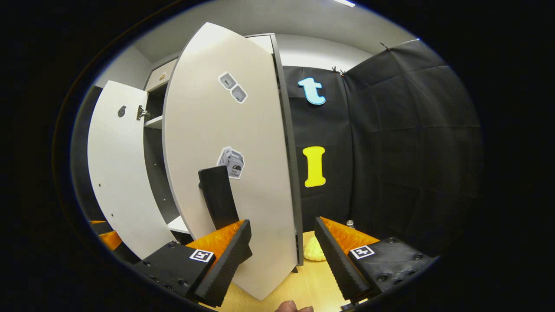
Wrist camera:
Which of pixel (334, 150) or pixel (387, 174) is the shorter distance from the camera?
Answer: Comparing how far pixel (334, 150) and pixel (387, 174) are from the camera, the nearer is pixel (387, 174).
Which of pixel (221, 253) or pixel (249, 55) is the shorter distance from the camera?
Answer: Comparing how far pixel (221, 253) and pixel (249, 55) are from the camera, the nearer is pixel (221, 253).
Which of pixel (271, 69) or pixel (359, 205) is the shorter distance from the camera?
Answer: Comparing how far pixel (271, 69) and pixel (359, 205) are from the camera, the nearer is pixel (271, 69).
